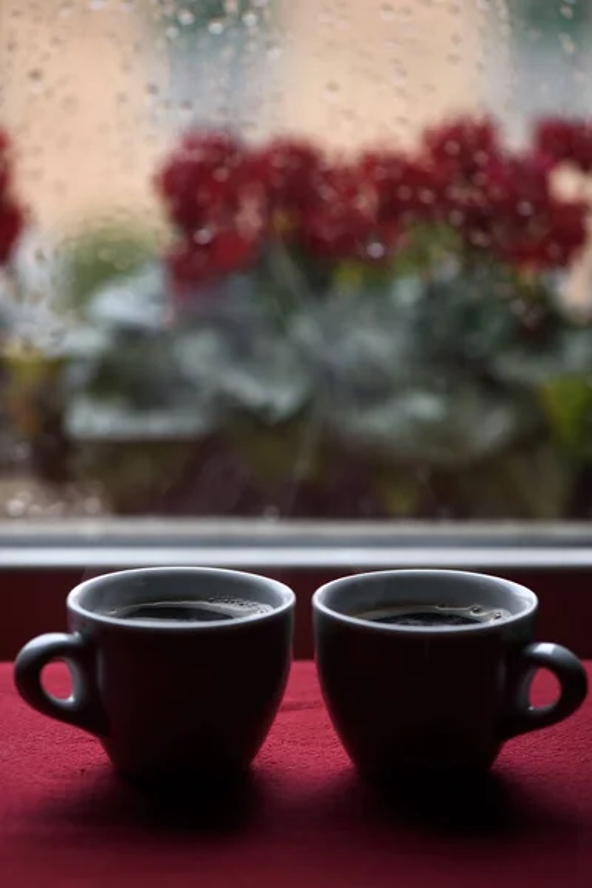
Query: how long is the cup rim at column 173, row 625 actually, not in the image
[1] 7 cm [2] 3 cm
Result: 1
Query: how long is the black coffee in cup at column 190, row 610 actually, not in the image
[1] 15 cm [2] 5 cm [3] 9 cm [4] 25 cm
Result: 2
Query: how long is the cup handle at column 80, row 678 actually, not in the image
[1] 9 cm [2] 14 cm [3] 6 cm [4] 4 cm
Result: 4
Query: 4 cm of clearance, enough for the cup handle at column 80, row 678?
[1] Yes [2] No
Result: 1
